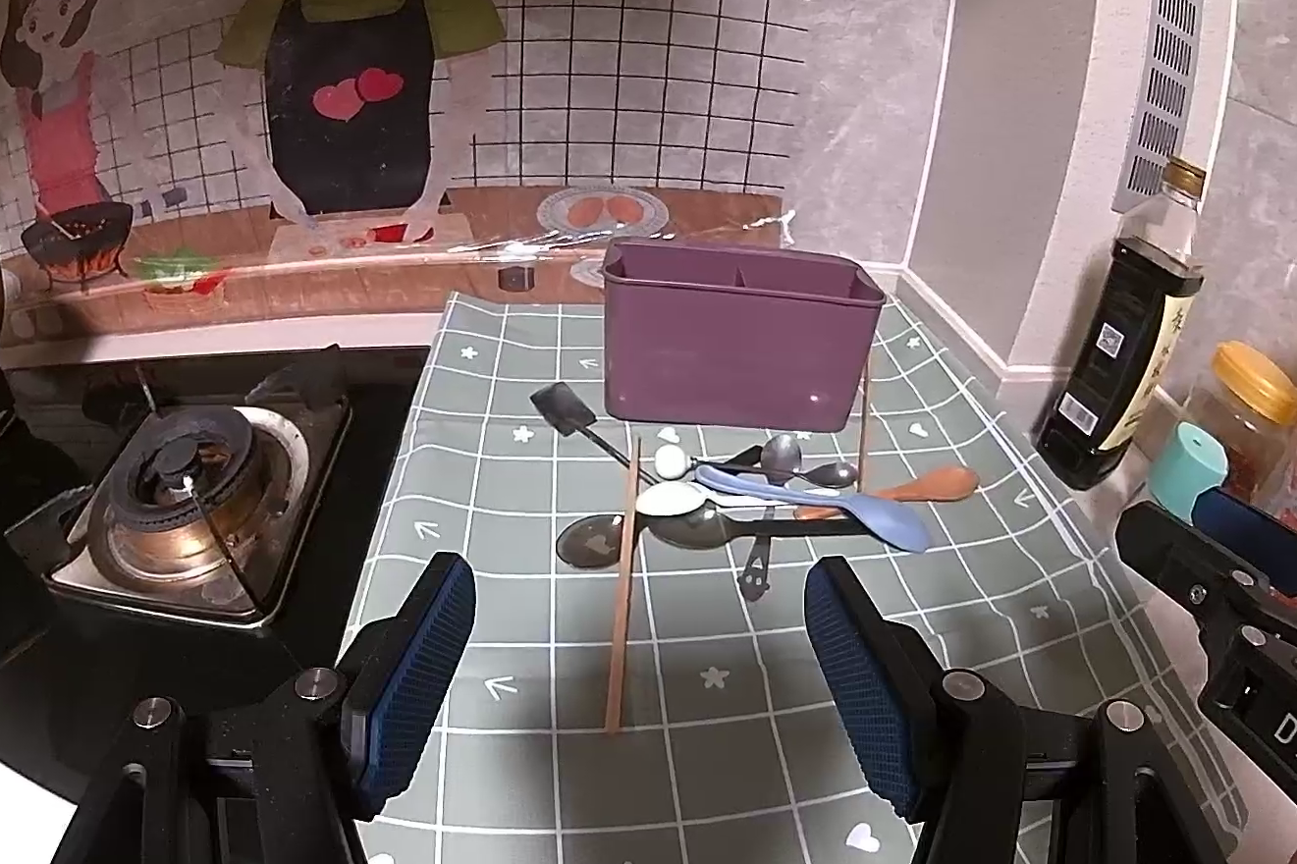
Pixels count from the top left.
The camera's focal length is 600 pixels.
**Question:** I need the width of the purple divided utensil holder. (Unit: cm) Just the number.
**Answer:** 17.9

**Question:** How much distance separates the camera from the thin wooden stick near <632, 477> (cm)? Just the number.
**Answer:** 37.4

